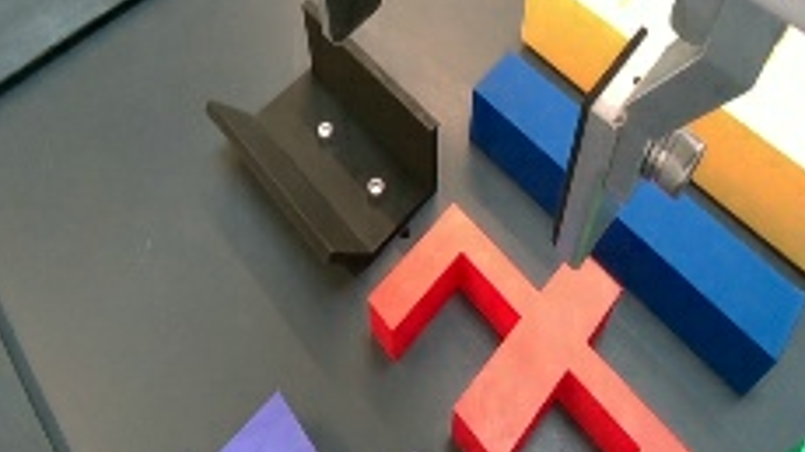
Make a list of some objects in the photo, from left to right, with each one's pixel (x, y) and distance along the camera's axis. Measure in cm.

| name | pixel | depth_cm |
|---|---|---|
| black metal bracket | [344, 152] | 36.2 |
| blue rectangular block | [736, 313] | 27.7 |

